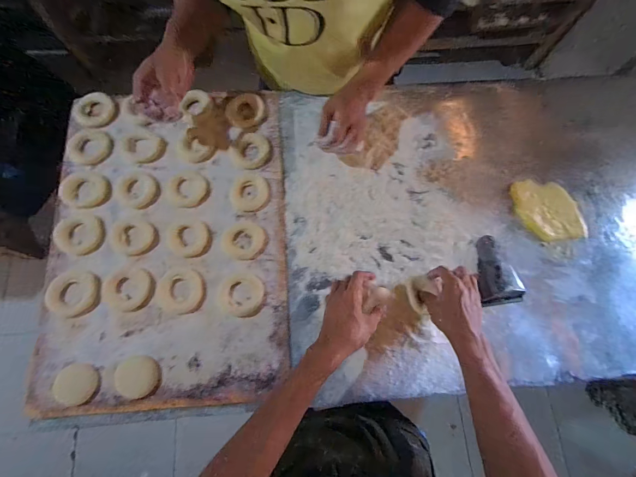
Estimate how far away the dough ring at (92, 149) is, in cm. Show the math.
Edge pixels: (66, 147), (113, 147)
Actual size ≈ 9.0 cm
Size in the image = 113 - 66 = 47 px
Focal length ≈ 310 px
Distance = focal length · actual size / size in the image = 310 · 9.0 / 47 = 59.4 cm
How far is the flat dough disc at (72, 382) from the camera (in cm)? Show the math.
Edge pixels: (52, 385), (99, 385)
Actual size ≈ 7.8 cm
Size in the image = 99 - 52 = 47 px
Distance = focal length · actual size / size in the image = 310 · 7.8 / 47 = 51.4 cm
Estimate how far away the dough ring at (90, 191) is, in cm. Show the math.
Edge pixels: (58, 189), (110, 189)
Actual size ≈ 9.6 cm
Size in the image = 110 - 58 = 52 px
Distance = focal length · actual size / size in the image = 310 · 9.6 / 52 = 57.2 cm
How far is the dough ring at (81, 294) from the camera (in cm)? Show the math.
Edge pixels: (44, 295), (99, 295)
Actual size ≈ 9.6 cm
Size in the image = 99 - 44 = 55 px
Distance = focal length · actual size / size in the image = 310 · 9.6 / 55 = 54.1 cm
